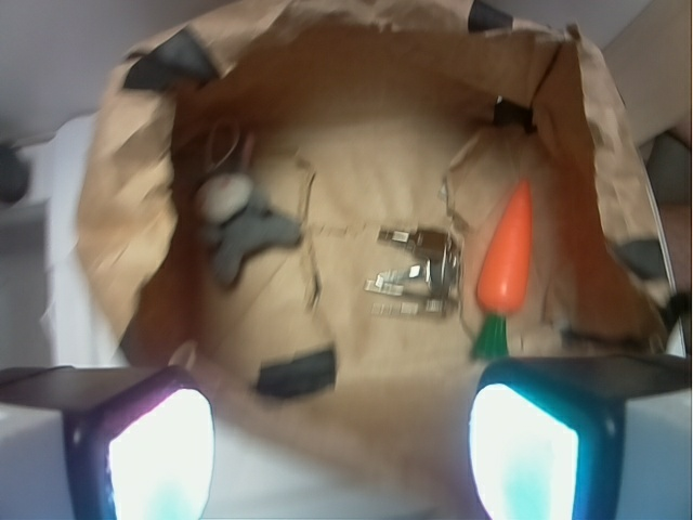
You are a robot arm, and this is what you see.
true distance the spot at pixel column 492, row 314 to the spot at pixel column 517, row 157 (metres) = 0.113
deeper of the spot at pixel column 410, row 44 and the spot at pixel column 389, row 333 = spot at pixel column 389, row 333
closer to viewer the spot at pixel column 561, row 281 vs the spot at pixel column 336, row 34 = spot at pixel column 336, row 34
